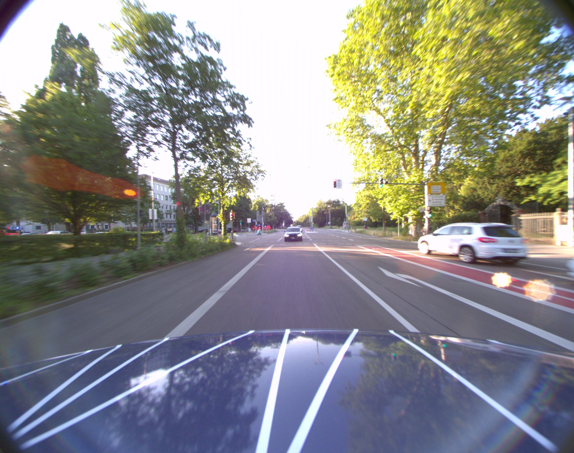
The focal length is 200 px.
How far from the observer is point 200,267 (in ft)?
29.0

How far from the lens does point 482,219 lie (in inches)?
1032

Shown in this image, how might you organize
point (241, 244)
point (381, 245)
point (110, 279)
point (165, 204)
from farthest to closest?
1. point (165, 204)
2. point (241, 244)
3. point (381, 245)
4. point (110, 279)

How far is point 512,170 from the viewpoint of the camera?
29.4 m

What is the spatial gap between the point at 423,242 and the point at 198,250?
42.2 ft

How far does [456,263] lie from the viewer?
8945 mm

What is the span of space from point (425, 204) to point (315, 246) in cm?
1414

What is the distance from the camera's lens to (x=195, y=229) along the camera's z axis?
235ft

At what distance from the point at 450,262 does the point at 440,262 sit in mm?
615

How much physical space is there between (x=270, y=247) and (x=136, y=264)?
399 inches

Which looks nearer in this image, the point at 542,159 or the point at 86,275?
the point at 86,275

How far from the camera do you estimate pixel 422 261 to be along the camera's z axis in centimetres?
933

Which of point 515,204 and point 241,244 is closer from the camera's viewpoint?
point 241,244

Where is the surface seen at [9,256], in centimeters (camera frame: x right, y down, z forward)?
(-1107, 111, 801)

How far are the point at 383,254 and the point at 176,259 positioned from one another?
10694mm

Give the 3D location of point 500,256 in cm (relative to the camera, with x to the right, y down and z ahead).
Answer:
(766, 100, 728)

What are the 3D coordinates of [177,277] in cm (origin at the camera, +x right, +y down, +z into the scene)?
(-394, 175, 718)

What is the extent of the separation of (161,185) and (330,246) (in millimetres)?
72892

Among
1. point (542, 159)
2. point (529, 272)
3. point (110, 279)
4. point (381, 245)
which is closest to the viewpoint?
point (110, 279)

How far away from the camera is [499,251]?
7282 millimetres

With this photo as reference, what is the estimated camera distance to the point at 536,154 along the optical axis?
26.9 m

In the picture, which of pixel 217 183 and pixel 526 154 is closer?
pixel 217 183

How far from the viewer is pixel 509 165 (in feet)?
93.0
